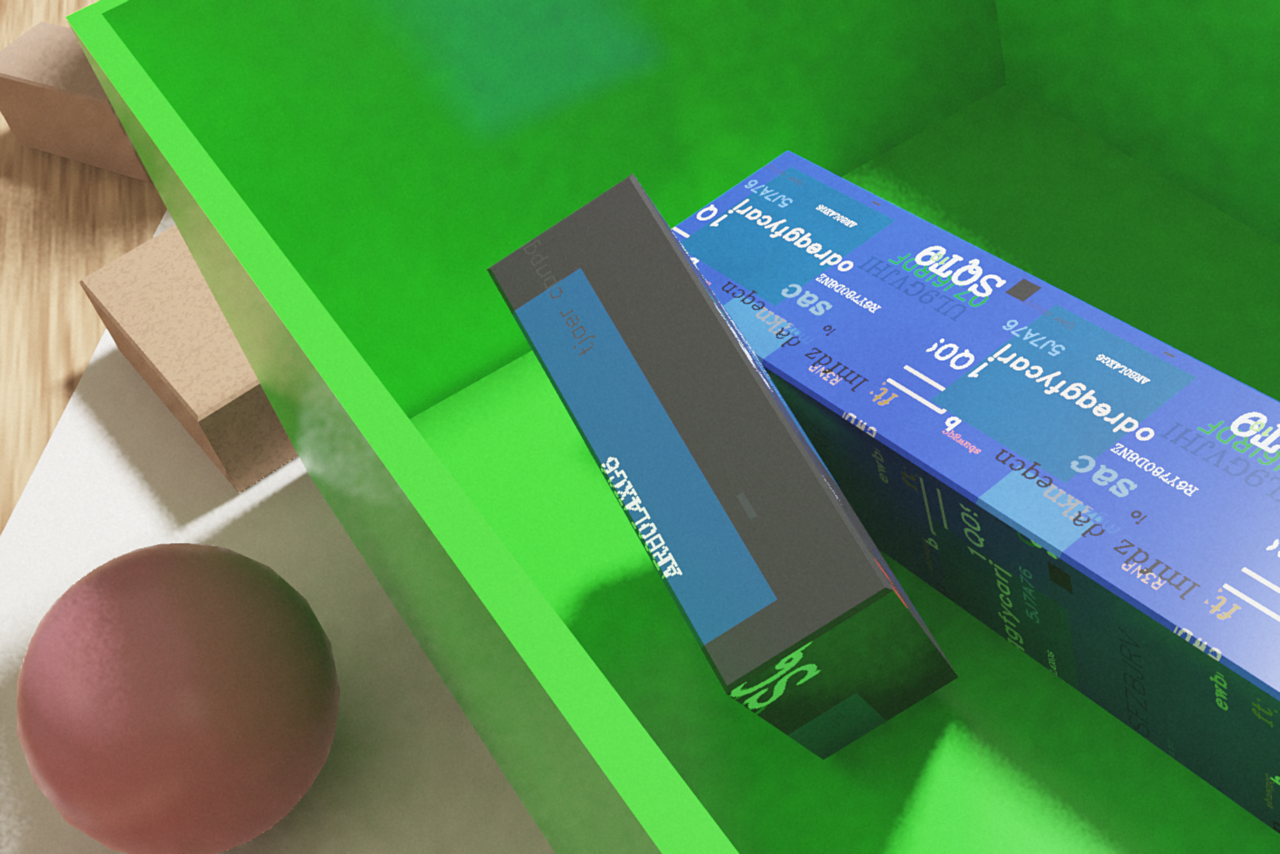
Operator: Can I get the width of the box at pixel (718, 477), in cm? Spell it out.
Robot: Three centimetres.
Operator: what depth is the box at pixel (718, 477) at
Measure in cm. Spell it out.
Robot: Twenty-six centimetres.
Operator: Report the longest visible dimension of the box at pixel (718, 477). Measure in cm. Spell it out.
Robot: Ten centimetres.
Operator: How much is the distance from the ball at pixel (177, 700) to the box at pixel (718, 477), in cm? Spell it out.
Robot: Ten centimetres.
